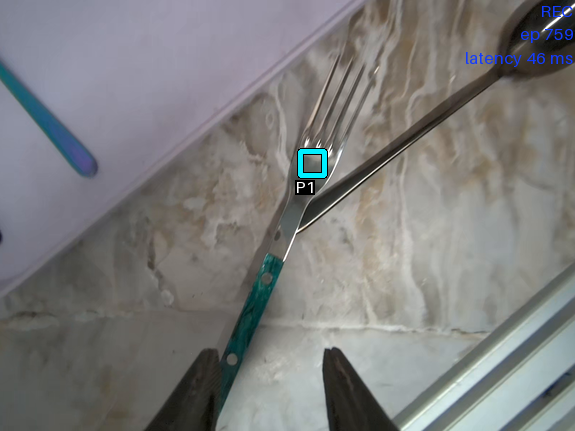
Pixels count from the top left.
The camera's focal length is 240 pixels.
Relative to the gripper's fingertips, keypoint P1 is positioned 1 inch right, 2 inches up and 3 inches forward.
